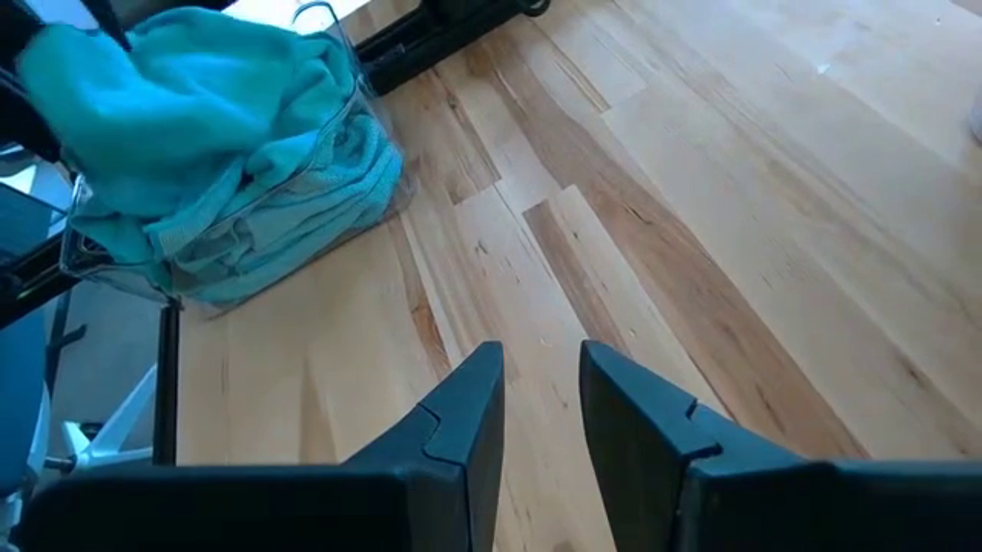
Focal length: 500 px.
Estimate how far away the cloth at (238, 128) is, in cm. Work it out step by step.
Actual span ≈ 18.7 cm
Edges: (88, 182), (356, 87)
Span in the image = sqrt((356 - 88)^2 + (182 - 87)^2) = 284 px
Distance from the camera = focal length * actual span / span in the image = 500 * 18.7 / 284 = 32.9 cm
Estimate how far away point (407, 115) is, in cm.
47.0
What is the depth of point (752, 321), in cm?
27.4
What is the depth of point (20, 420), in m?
1.034
